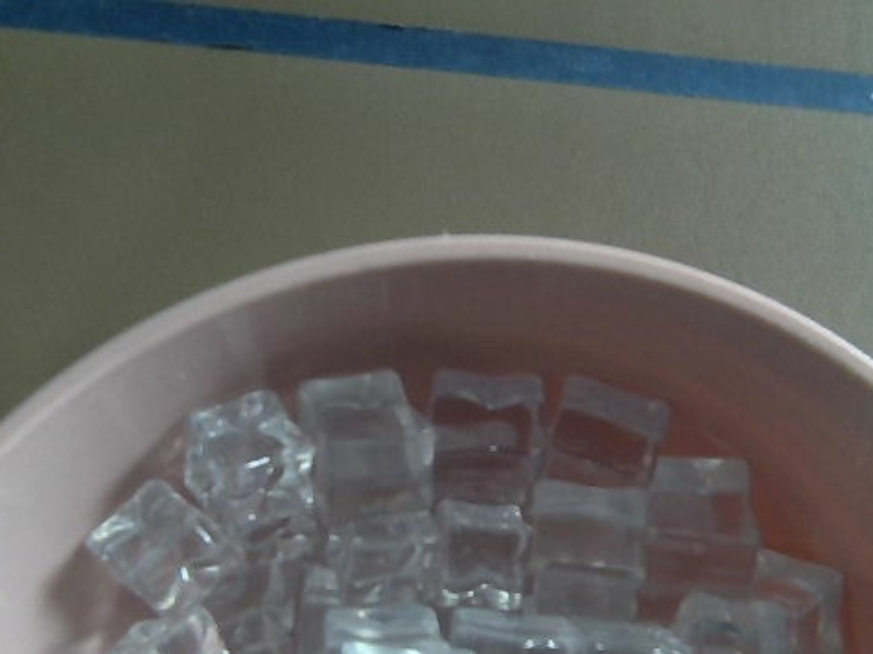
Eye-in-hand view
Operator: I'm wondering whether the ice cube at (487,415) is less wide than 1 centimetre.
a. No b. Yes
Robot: a.
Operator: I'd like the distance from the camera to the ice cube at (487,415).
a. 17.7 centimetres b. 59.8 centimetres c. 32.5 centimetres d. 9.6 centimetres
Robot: a.
